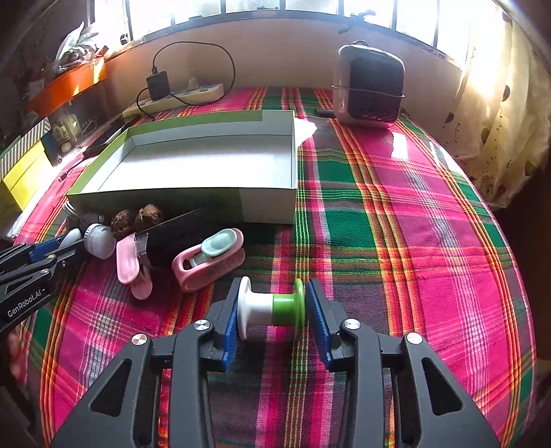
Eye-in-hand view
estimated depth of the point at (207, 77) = 42 cm
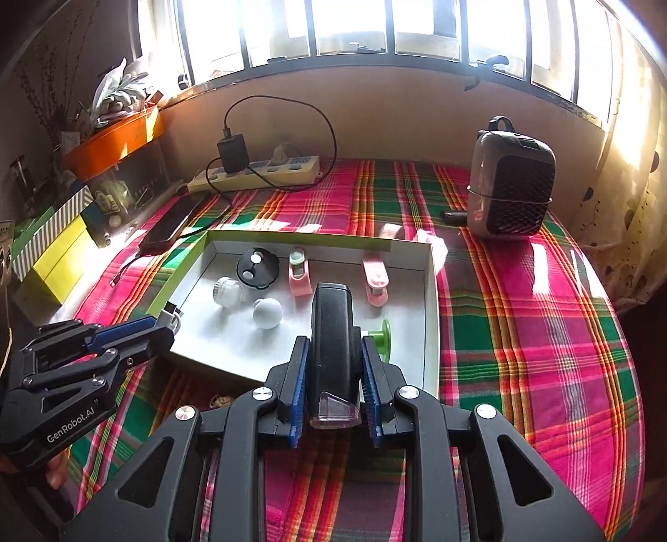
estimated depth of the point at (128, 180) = 39 cm
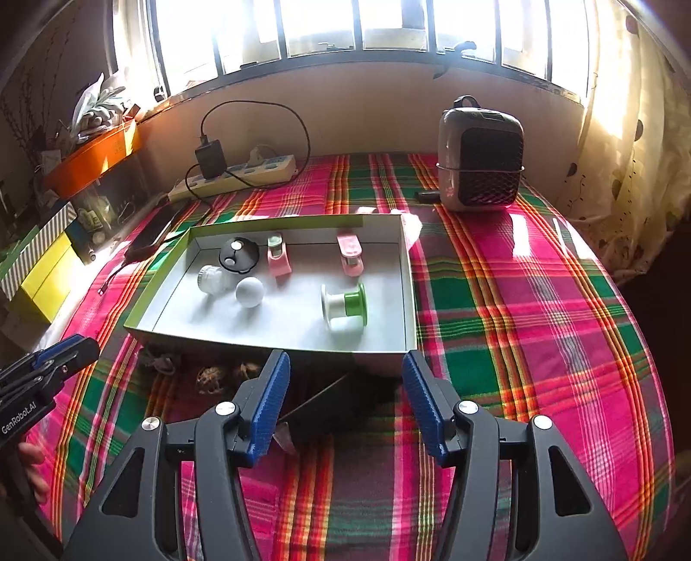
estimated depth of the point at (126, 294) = 26 cm
